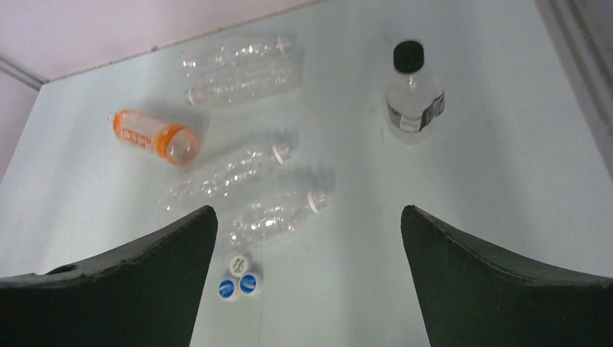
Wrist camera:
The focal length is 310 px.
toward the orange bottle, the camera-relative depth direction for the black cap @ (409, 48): farther
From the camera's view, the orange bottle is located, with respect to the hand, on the left.
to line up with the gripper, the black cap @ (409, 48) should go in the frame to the left.
